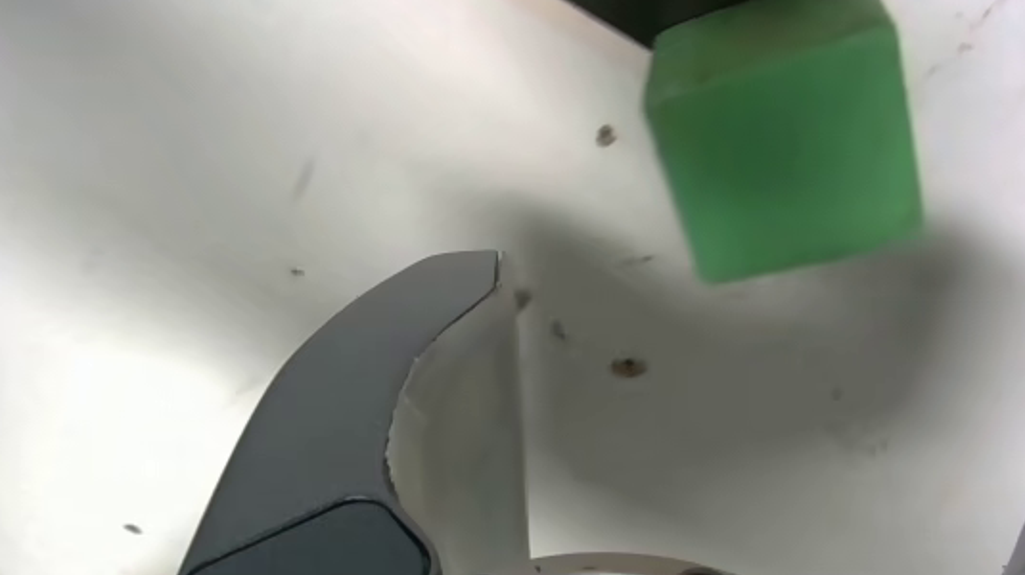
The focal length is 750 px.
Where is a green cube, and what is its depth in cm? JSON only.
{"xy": [776, 96], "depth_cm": 11.9}
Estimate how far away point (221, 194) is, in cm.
20.9
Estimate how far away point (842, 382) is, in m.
0.203
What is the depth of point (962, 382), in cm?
19.5
